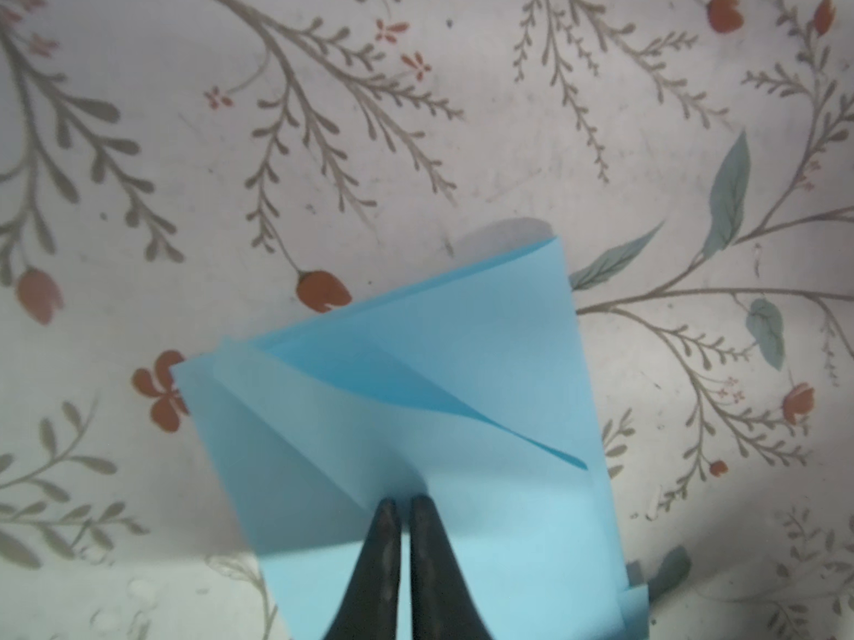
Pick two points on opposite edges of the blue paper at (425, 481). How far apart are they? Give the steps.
Physical span ≈ 9.6 cm
Opposite edges: (242, 528), (599, 438)
Apparent span = √((599 - 242)² + (528 - 438)²) = 368 px
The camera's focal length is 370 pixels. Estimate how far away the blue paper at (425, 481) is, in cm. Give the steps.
Depth = focal length × physical span / apparent span = 370 × 9.6 / 368 = 9.7 cm
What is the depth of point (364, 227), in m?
0.08
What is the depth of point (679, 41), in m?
0.09
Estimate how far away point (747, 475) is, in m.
0.11
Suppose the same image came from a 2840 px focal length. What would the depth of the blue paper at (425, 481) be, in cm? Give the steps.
Depth = focal length × physical span / apparent span = 2840 × 9.6 / 368 = 74.1 cm
